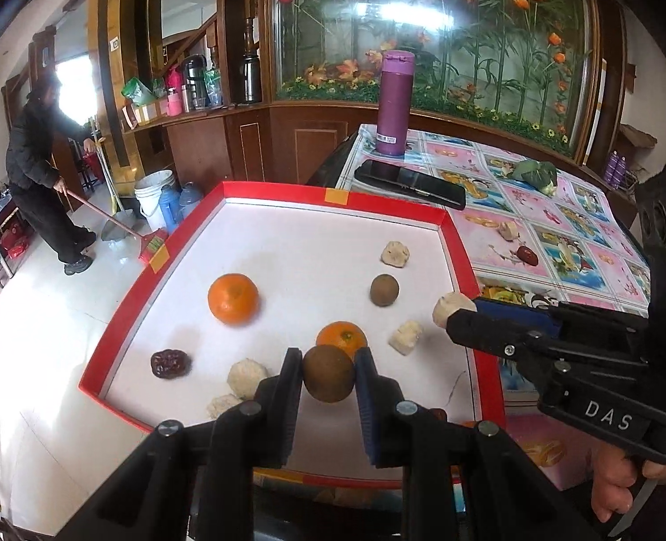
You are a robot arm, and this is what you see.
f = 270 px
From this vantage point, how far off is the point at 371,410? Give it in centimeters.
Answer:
roughly 7.7 centimeters
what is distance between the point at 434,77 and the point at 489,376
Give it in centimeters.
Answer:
roughly 146.2 centimeters
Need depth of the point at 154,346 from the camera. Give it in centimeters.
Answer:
roughly 16.0 centimeters
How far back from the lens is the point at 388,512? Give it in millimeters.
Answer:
roughly 104 millimeters
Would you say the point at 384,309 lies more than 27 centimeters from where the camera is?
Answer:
no
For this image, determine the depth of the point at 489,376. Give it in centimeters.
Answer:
roughly 15.0 centimeters
